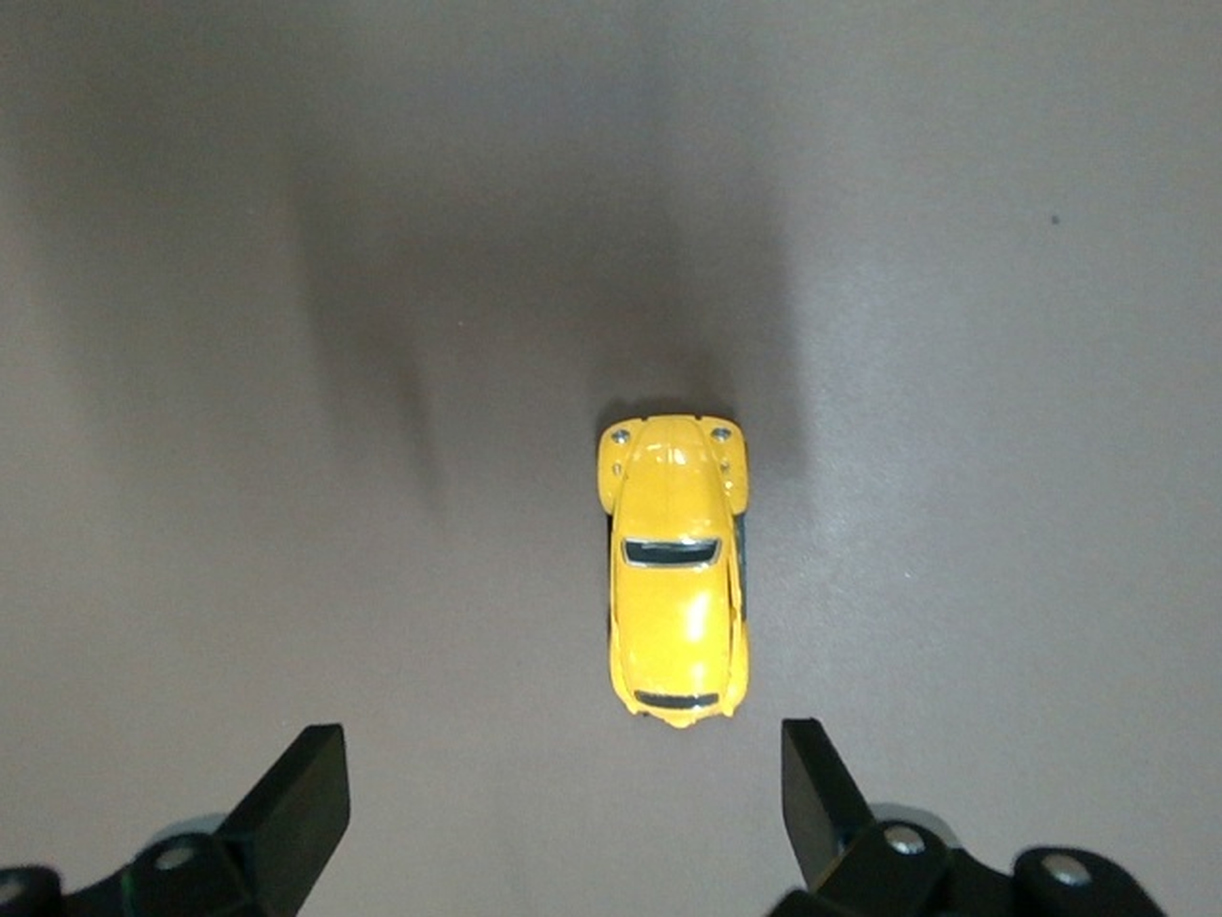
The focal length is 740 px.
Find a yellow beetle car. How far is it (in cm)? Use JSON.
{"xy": [673, 472], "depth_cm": 20.2}
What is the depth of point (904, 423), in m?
0.23
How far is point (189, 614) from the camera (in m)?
0.27
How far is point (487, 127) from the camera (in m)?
0.22
